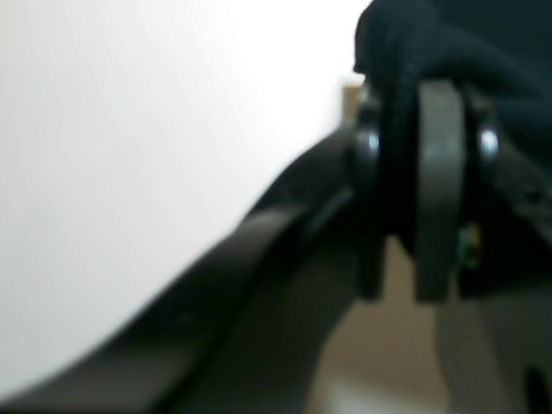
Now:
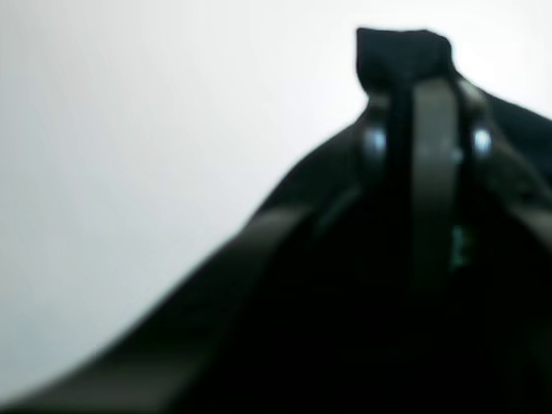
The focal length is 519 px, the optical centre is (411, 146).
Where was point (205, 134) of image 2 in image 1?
[232, 25]
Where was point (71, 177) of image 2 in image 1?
[113, 57]
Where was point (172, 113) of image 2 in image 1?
[201, 6]
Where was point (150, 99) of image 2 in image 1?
out of view
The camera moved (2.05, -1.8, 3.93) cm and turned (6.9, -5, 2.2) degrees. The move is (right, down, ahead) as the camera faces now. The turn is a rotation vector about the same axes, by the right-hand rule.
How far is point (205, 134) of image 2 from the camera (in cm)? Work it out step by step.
Same point in image 1: (232, 25)
Lens distortion: small
With the camera's turn undone = (232, 25) rotated by (-6.9, 5, -2.2) degrees = (281, 97)
Shift in x = 281 - 205 = 76 px
Pixels from centre = 281 - 411 = -130 px
Depth = (focal length * move right - pixels from centre * move ahead) / shift = (519 * 2.05 - (-130) * 3.93) / 76 = (1063.95 - (-510.9)) / 76 = 1574.85 / 76 = 20.7 cm
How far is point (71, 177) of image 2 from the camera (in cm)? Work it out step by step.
Same point in image 1: (113, 57)
Lens distortion: small
With the camera's turn undone = (113, 57) rotated by (-6.9, 5, -2.2) degrees = (172, 133)
Shift in x = 172 - 71 = 101 px
Pixels from centre = 172 - 411 = -239 px
Depth = (focal length * move right - pixels from centre * move ahead) / shift = (519 * 2.05 - (-239) * 3.93) / 101 = (1063.95 - (-939.27)) / 101 = 2003.22 / 101 = 19.8 cm
